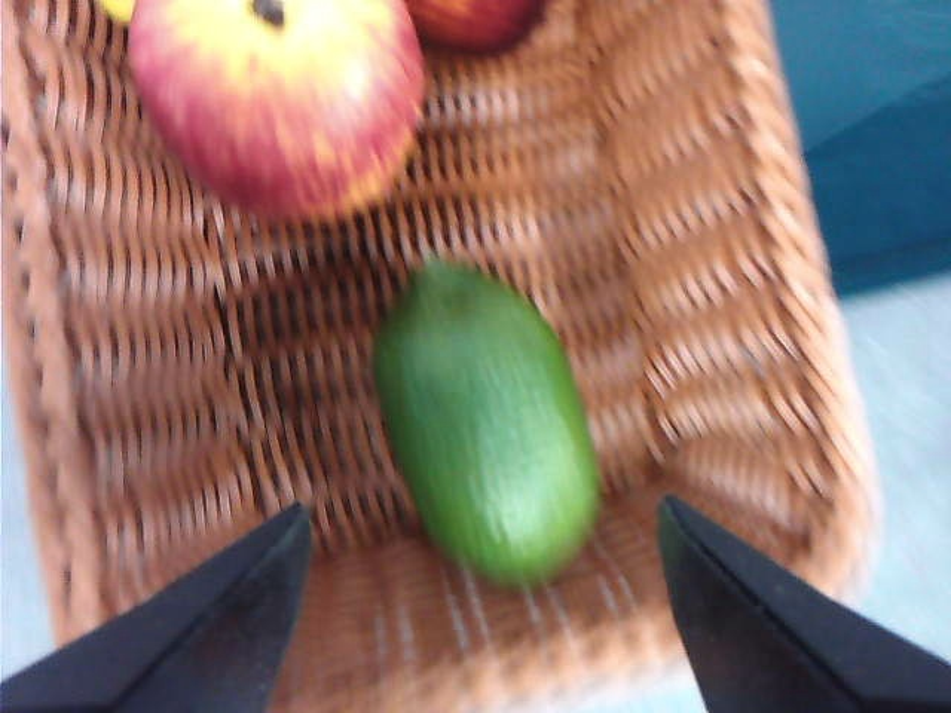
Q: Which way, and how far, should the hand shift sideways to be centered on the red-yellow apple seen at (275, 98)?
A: 48 millimetres to the left
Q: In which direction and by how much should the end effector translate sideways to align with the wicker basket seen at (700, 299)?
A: 61 millimetres to the right
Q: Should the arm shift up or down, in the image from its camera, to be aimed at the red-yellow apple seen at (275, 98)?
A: up
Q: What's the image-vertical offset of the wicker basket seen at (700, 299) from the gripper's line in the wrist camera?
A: 18 millimetres up
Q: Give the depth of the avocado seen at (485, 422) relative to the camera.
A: approx. 164 millimetres
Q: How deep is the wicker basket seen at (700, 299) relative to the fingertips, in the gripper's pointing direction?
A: approx. 85 millimetres
